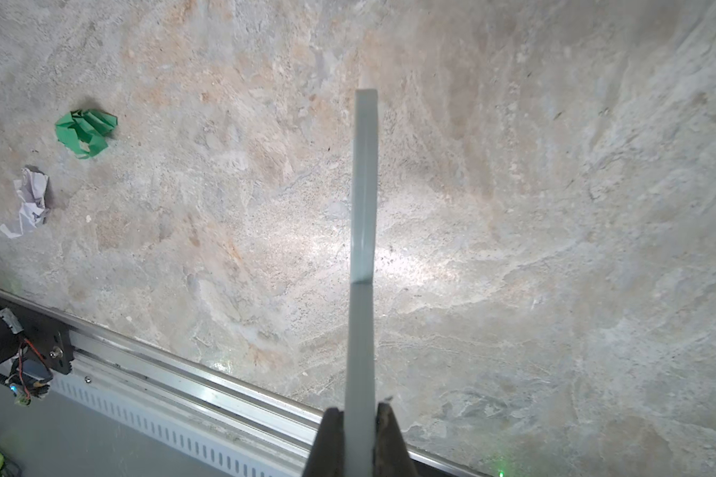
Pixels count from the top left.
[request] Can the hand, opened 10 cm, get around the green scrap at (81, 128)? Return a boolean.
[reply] True
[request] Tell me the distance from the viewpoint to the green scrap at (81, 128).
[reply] 0.318 m.
